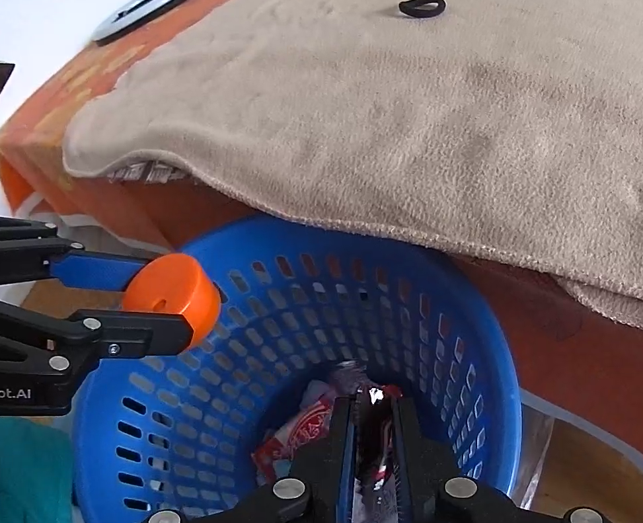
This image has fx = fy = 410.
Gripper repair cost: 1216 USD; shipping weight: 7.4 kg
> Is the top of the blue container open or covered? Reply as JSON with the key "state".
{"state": "open"}
> closer one? the point at column 141, row 477 / the point at column 414, row 443
the point at column 414, row 443
> Looking at this photo, is the wrapper @ column 375, row 447 farther from the camera than the point at column 342, row 213?
no
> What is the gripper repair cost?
The gripper repair cost is 1216 USD.
> dist the point at column 342, row 213 to the wrapper @ column 375, row 447 (inches)?
3.8in
> Could you estimate how far the point at column 281, row 340 is from the camera (inches)?
13.5in
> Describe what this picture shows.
Black robotic grippers, one of them holding an orange object, reach over a perforated basket with wrappers in it, next to a surface covered by a fuzzy tan cloth.
